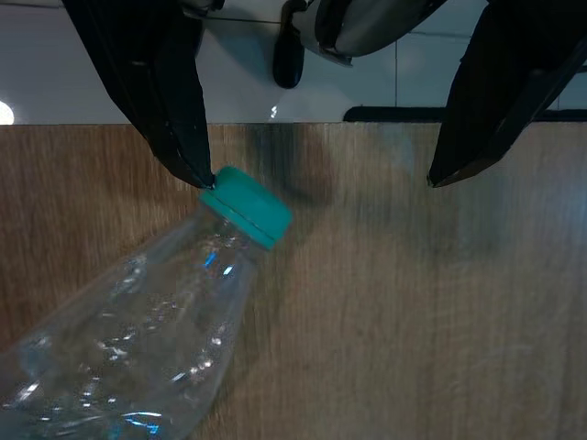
Q1. Along the viewing direction, how far away is pixel [318, 250]?
A) 15.7in
B) 6.8in
C) 10.4in
A1. B)

Q2. How far from pixel [129, 232] is pixel [162, 126]?
A) 1.3in
B) 5.2in
C) 3.3in
D) 2.1in
A2. C)

Q3. Of the two, pixel [120, 102] and pixel [129, 232], which is closest to the camera?
A) pixel [120, 102]
B) pixel [129, 232]
A3. A)

